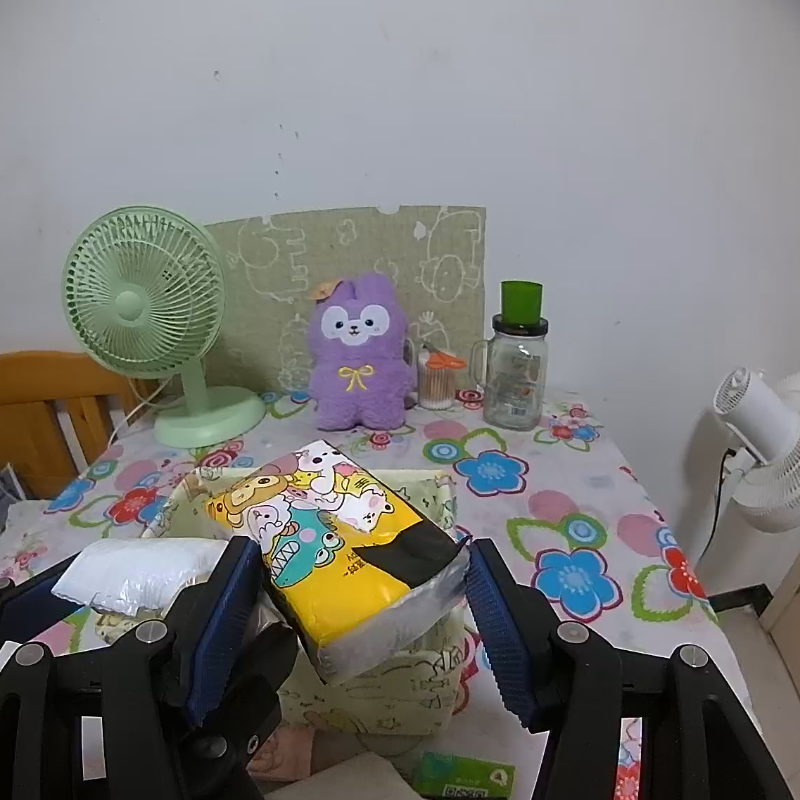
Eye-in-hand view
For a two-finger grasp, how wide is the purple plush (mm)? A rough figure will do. Something like 124 millimeters.
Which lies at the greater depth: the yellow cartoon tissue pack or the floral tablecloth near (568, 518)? I think the floral tablecloth.
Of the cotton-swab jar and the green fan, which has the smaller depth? The green fan, it seems.
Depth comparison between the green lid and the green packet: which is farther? The green lid is more distant.
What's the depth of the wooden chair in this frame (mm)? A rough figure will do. Close to 754 millimeters.
